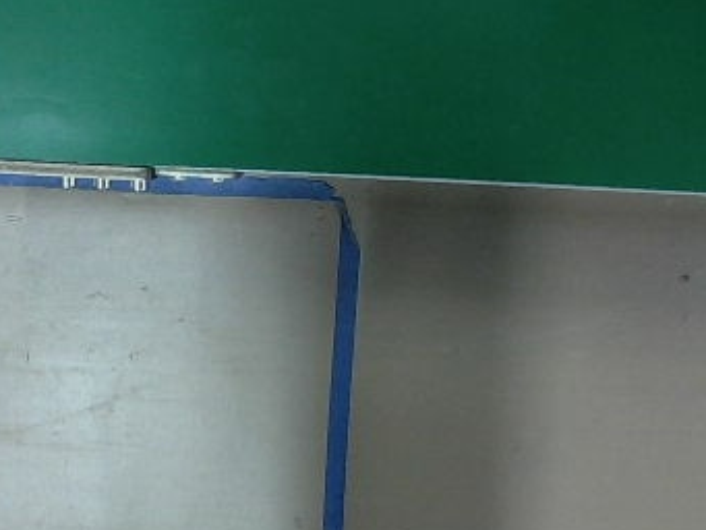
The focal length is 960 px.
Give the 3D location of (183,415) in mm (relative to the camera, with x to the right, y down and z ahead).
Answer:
(-82, 73, 460)

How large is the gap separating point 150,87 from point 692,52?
0.212 m

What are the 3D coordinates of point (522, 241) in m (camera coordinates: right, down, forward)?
(0.080, -0.011, 0.462)

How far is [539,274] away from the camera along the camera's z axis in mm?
465

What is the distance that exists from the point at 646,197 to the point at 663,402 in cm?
10.1

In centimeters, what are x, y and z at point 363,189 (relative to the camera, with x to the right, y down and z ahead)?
(0.5, -3.5, 45.3)

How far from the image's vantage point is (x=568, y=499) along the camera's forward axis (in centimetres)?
48.2

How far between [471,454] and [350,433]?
0.060 meters

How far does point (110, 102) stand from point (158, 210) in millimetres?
85

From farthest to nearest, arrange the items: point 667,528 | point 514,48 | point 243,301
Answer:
point 667,528 → point 243,301 → point 514,48

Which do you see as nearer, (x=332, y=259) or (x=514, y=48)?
(x=514, y=48)

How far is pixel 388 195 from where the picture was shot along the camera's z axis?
1.491ft

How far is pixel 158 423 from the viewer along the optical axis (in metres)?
0.460

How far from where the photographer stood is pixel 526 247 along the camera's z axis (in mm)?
463

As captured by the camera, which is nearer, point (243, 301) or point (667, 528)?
point (243, 301)

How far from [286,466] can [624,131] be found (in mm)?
221

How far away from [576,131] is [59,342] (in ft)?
0.831

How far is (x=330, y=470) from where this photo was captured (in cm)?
47.0

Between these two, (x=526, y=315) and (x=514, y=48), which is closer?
(x=514, y=48)

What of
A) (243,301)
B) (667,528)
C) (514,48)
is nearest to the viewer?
(514,48)

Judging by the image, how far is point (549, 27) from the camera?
38.0 centimetres

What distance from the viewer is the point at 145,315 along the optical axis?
17.80 inches

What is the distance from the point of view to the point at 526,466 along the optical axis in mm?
478
